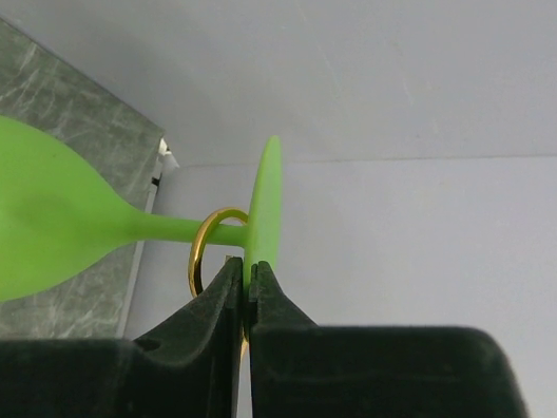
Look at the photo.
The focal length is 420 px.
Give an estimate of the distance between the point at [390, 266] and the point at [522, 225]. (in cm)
Approximately 11.0 centimeters
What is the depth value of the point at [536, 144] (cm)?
Approximately 33.6 centimeters
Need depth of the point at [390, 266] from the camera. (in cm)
Approximately 37.5 centimeters
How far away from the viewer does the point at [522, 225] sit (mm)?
Approximately 339 millimeters
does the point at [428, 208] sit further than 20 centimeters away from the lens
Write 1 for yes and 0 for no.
1
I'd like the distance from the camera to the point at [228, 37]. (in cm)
Approximately 30.1 centimeters
